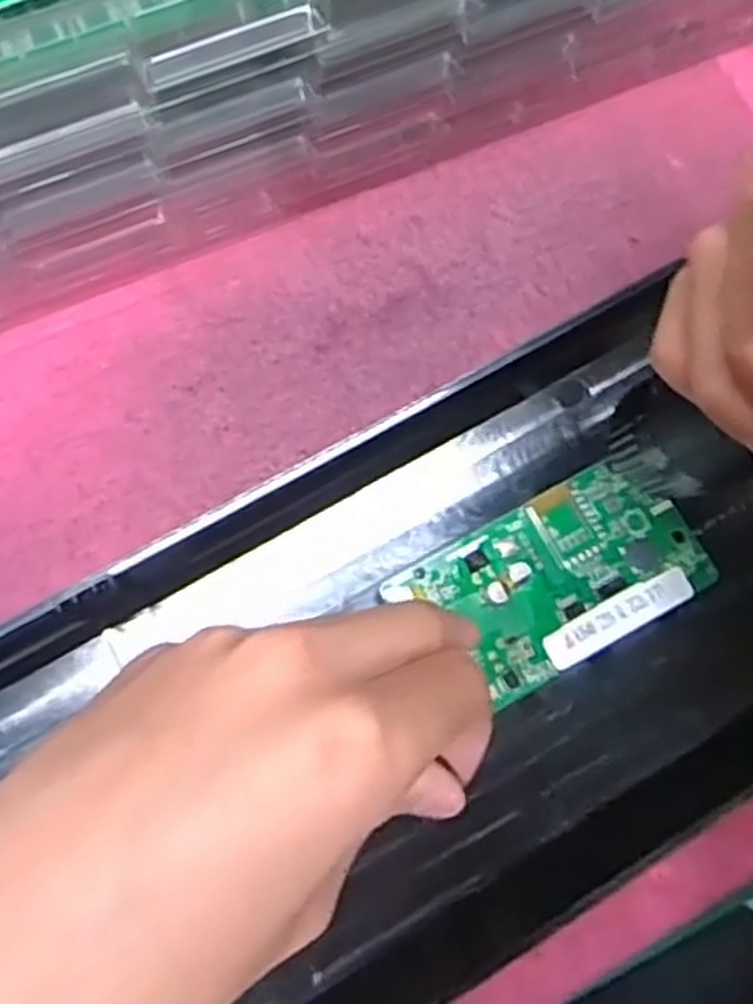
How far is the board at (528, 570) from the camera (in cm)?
28.1
